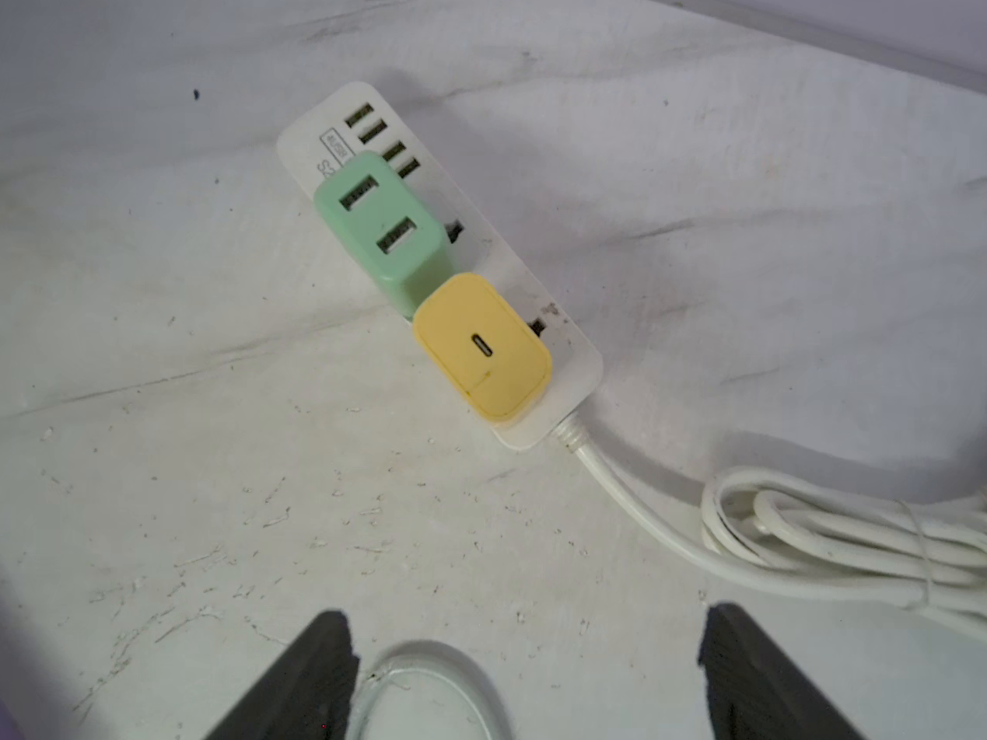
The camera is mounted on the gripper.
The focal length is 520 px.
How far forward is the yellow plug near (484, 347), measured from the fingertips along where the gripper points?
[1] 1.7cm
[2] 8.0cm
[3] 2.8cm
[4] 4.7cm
2
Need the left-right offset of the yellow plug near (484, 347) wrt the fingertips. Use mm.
14mm left
